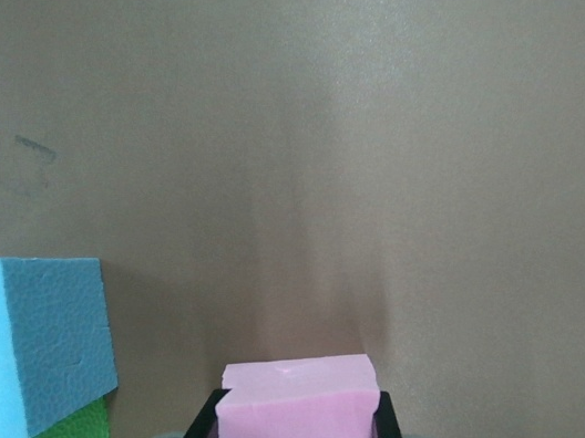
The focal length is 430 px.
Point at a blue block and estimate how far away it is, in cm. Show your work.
Location: (41, 355)
Endpoints: (43, 259), (43, 430)
Size in pixels = 430 - 259 = 171 px
Physical size ≈ 6.0 cm
Depth = focal length * physical size / size in pixels = 430 * 6.0 / 171 = 15.1 cm
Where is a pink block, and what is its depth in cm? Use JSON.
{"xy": [295, 417], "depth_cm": 13.8}
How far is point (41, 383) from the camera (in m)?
0.15
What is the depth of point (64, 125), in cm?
19.3
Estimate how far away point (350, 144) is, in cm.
19.4
